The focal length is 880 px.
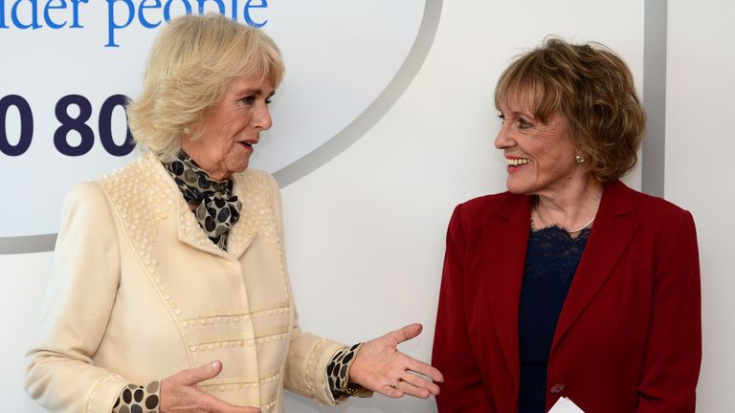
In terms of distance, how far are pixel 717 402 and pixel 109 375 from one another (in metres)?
1.90

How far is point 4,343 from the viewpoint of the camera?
2.65 meters

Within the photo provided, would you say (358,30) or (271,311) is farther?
(358,30)

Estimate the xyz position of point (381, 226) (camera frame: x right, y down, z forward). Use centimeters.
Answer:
(4, 6, 279)

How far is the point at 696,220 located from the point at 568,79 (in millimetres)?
762

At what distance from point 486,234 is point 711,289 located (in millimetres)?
832

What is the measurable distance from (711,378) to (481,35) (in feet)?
4.30

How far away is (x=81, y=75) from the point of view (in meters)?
2.66

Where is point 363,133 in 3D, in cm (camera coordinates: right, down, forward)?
(-1, -23, 276)

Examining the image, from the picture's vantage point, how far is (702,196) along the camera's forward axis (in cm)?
281

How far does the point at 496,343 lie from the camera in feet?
7.93

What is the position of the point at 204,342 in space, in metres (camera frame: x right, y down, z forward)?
(-0.40, 0.33, 2.16)

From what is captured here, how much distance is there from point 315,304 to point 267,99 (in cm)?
72

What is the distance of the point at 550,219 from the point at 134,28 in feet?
4.47

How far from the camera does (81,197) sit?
207 cm

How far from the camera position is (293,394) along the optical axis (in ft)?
9.15

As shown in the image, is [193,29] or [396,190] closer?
[193,29]

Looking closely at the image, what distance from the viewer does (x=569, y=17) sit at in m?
2.79

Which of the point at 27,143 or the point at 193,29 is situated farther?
the point at 27,143

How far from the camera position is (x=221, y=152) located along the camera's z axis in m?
2.24

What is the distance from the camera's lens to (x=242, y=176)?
244cm
